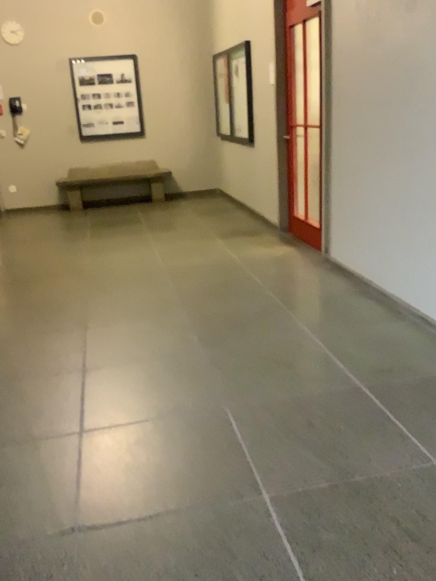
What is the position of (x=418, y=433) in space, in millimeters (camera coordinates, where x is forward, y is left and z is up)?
(2429, -848, -605)

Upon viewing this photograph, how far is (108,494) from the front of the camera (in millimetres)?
2190

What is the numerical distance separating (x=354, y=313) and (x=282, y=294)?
2.08ft

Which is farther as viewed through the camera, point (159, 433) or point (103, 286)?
point (103, 286)

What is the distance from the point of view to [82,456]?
2432mm

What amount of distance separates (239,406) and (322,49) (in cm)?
315

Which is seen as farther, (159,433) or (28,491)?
(159,433)

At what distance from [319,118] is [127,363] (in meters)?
2.71

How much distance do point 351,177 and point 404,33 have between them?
1173mm

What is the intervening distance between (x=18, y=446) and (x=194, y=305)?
72.3 inches

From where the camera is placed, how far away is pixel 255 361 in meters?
3.21

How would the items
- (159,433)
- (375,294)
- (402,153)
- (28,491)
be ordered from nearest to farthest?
(28,491), (159,433), (402,153), (375,294)

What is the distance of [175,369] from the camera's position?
317 cm

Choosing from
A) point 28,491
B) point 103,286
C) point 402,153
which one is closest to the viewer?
point 28,491

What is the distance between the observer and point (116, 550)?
6.26ft

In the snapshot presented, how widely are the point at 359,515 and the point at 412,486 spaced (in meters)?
0.27

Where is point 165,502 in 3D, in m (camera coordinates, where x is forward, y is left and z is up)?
(2.13, 0.20, -0.79)

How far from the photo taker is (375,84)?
3.76 m

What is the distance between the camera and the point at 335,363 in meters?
3.12

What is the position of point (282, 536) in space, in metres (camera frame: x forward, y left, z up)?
(1.91, -0.21, -0.82)

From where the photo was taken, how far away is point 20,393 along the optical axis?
303cm

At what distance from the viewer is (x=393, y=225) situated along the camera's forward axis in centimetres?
376

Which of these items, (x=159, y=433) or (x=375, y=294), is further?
(x=375, y=294)
